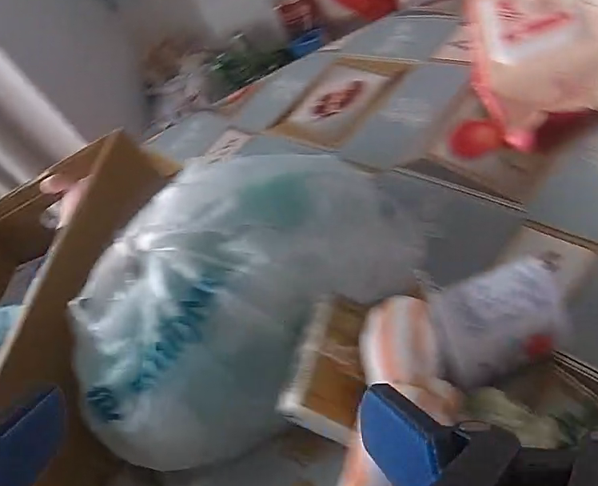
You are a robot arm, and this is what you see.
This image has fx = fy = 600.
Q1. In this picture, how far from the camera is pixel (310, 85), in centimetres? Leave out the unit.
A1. 65.2

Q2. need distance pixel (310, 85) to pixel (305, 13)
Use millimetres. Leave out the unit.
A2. 1446

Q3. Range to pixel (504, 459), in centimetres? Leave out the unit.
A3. 8.1

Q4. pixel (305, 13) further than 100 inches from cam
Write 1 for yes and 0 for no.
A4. 0

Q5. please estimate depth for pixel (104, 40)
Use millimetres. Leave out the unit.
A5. 1991

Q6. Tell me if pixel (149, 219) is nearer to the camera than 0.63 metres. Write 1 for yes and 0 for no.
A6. 1

